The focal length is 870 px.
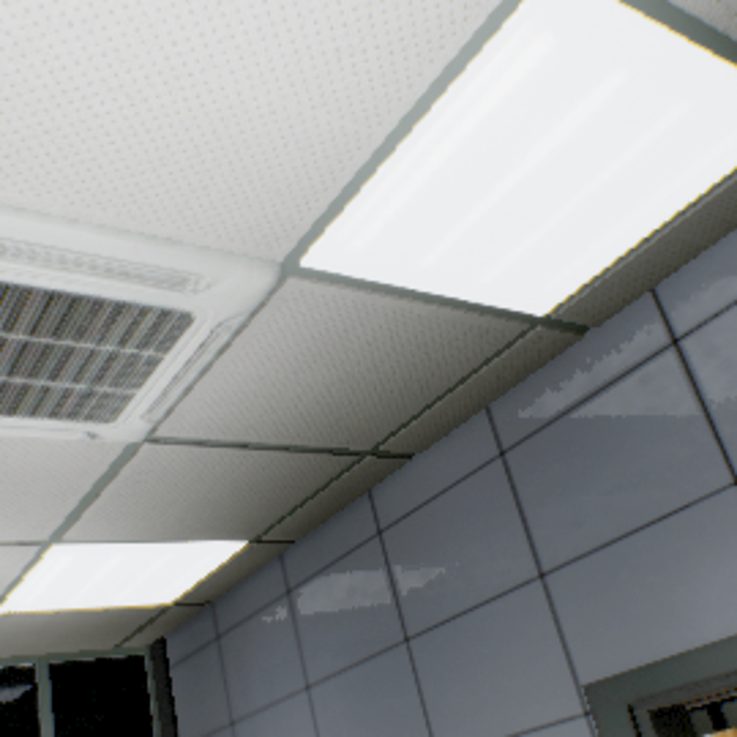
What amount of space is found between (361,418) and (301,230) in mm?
1201

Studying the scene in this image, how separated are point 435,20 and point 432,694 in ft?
8.75

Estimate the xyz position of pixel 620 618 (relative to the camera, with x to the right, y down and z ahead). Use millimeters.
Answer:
(826, 829, 2843)

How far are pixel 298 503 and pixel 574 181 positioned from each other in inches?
83.5

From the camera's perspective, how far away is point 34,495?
3.18 metres

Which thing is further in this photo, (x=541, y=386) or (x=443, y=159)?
(x=541, y=386)

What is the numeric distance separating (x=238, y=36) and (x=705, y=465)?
73.3 inches

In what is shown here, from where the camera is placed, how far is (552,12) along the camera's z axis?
1.80 metres

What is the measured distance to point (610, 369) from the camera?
3.00 metres

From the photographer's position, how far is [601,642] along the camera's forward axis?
9.48 ft

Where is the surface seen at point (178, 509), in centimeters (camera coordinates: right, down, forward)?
(-81, 60, 363)

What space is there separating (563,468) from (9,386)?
1857mm

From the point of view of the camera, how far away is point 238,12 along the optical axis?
5.30 ft

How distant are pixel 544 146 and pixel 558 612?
167cm

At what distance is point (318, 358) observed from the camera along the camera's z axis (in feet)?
9.16

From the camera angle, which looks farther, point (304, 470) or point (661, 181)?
point (304, 470)

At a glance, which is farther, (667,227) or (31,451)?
(31,451)

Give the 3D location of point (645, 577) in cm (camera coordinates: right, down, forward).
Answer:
(89, 68, 279)

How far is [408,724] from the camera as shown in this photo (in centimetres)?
359

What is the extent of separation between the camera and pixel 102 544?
3800 millimetres

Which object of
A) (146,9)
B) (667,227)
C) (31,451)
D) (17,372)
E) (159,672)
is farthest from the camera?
(159,672)

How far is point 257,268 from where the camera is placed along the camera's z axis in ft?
7.42

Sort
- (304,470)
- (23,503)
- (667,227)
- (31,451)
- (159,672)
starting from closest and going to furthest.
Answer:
(667,227)
(31,451)
(23,503)
(304,470)
(159,672)
